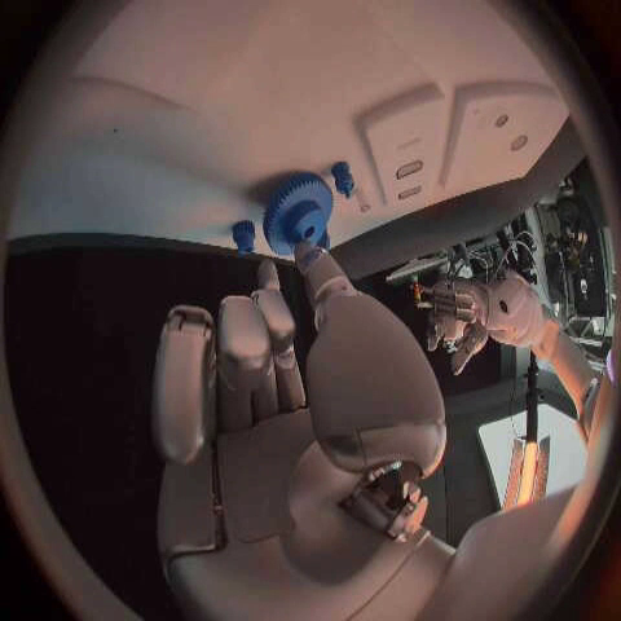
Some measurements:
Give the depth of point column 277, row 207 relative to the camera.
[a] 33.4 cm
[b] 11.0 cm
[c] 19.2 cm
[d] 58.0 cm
[b] 11.0 cm
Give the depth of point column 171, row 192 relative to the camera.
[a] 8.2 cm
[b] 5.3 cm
[a] 8.2 cm
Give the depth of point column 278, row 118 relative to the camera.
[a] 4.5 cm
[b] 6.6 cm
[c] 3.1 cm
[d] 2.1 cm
[b] 6.6 cm
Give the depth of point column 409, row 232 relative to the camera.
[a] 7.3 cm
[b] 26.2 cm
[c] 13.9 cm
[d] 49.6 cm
[b] 26.2 cm
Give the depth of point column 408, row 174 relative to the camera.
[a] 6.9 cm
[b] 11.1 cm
[b] 11.1 cm
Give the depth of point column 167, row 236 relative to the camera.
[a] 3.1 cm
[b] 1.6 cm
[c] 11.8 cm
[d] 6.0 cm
[c] 11.8 cm
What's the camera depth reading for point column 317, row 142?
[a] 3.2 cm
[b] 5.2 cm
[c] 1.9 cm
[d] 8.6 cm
[d] 8.6 cm
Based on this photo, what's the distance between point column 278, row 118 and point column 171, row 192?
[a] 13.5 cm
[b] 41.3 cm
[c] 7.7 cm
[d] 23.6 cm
[c] 7.7 cm
